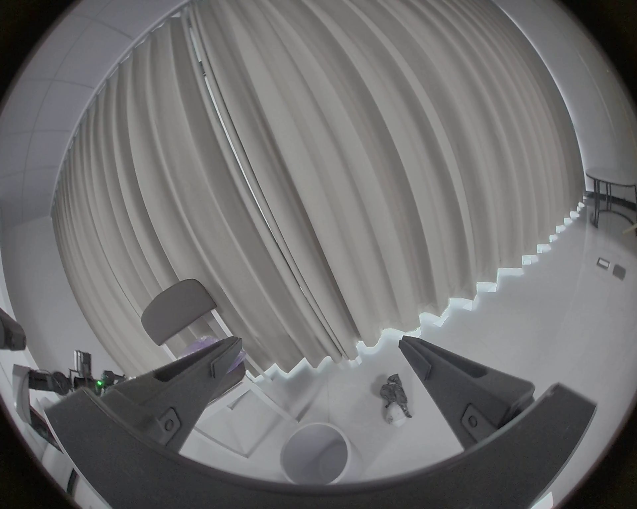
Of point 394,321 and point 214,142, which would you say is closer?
point 214,142

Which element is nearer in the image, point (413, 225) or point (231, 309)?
point (413, 225)

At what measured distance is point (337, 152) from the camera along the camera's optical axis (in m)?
0.625

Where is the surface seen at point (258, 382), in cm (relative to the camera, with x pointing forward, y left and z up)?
(96.0, 40.3, -86.0)

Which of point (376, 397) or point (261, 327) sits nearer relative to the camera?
point (376, 397)

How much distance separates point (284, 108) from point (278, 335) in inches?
44.54

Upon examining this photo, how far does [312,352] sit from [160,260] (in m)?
1.041

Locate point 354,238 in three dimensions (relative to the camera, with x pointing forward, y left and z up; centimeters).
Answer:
(74.4, -15.8, 7.2)

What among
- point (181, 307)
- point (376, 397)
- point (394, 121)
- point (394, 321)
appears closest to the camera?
point (394, 121)

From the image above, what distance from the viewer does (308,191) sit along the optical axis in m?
0.659

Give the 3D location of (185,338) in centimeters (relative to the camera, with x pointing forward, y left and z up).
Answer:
(91.2, 89.8, -56.3)

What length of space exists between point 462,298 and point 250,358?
4.239ft

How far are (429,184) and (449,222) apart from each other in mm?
212

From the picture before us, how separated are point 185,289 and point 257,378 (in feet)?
2.508

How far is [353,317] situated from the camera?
2.704 feet

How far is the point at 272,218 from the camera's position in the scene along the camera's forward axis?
2.163 ft

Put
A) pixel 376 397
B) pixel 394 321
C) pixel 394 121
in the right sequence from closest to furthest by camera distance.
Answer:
pixel 394 121 < pixel 376 397 < pixel 394 321

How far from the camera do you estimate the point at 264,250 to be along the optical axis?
0.805m

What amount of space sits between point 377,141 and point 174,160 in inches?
37.08

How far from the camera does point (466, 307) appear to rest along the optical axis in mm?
777

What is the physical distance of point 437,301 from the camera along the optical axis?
0.760 metres

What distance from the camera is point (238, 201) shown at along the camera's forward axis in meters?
0.734

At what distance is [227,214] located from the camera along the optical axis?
2.245 feet
